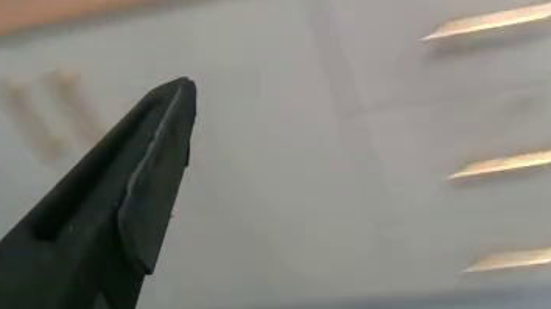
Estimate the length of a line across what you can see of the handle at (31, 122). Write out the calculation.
Actual size ≈ 13.8 cm
Edges: (0, 81), (57, 157)
Apparent size = sqrt((57 - 0)^2 + (157 - 81)^2) = 95 px
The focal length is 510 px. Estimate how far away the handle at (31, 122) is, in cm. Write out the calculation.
Distance from the camera = focal length * actual size / apparent size = 510 * 13.8 / 95 = 74.1 cm
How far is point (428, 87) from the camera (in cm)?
66.1
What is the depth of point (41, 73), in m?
0.68
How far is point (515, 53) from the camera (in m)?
0.63
